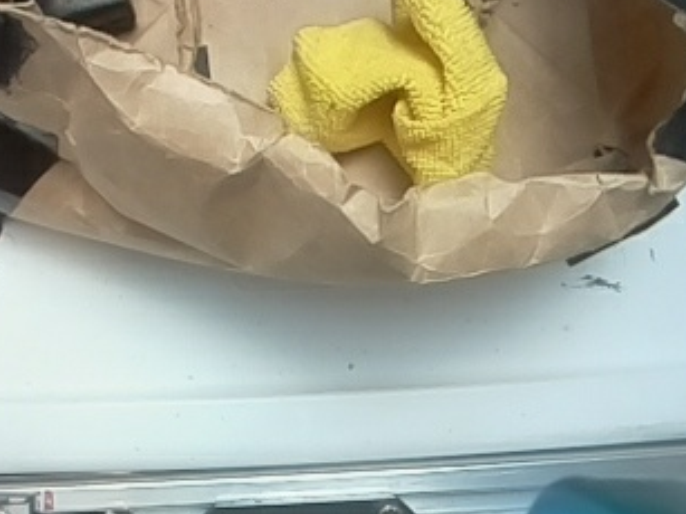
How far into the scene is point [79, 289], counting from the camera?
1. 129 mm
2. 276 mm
2. 276 mm

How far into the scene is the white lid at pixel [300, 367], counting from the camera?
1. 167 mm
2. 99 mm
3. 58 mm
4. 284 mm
4. 284 mm

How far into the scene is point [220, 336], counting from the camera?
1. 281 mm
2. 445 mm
1. 281 mm

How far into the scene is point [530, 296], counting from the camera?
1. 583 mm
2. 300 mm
2. 300 mm

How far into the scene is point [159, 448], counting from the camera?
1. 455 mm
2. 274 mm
2. 274 mm

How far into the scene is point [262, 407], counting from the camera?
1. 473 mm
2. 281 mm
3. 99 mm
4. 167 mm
2. 281 mm

